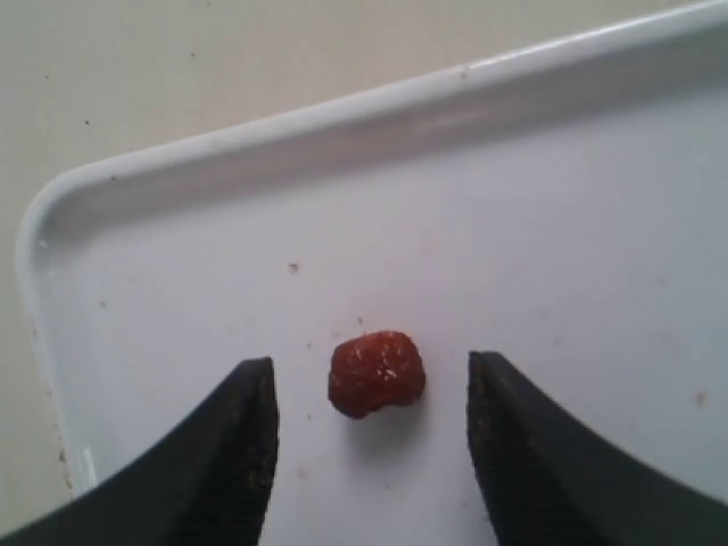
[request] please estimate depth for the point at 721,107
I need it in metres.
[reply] Depth: 0.127 m.
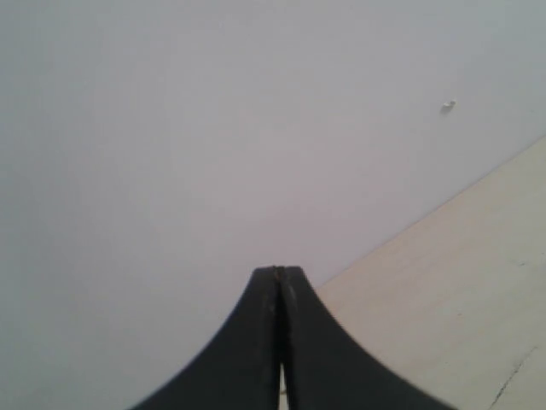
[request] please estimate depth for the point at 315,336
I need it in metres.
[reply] Depth: 0.080 m.
